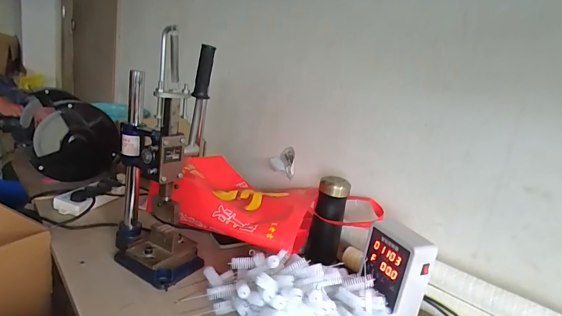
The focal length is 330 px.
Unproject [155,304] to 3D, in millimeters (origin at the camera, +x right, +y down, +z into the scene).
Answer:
(-218, 255, 576)

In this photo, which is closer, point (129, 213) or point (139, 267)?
point (139, 267)

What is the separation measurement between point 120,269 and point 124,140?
257 millimetres

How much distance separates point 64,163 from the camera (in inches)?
37.56

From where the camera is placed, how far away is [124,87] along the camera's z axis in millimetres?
1963

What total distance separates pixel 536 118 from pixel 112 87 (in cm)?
215.9

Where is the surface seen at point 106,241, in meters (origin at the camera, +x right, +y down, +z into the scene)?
(-0.390, 0.185, 0.737)

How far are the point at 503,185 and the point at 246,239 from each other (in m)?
0.505

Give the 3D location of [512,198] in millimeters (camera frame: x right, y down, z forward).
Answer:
(432, 76, 618)

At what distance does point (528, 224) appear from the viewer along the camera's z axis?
0.604 metres

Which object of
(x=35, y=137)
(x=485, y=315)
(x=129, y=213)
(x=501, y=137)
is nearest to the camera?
(x=485, y=315)

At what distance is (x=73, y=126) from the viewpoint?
930mm

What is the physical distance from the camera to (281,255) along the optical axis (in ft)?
1.960

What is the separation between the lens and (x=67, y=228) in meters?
0.768

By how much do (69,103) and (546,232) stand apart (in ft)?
3.759

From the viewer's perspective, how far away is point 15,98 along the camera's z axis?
171.1 cm

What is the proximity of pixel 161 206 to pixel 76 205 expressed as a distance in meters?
0.343

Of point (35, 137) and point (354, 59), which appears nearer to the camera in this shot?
point (354, 59)

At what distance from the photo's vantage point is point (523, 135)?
0.599 meters

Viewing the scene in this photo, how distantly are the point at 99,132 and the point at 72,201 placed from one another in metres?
0.247

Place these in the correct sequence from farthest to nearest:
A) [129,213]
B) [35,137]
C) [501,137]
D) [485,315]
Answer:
1. [35,137]
2. [129,213]
3. [501,137]
4. [485,315]

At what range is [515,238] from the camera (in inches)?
24.43

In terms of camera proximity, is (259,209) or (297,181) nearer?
(259,209)
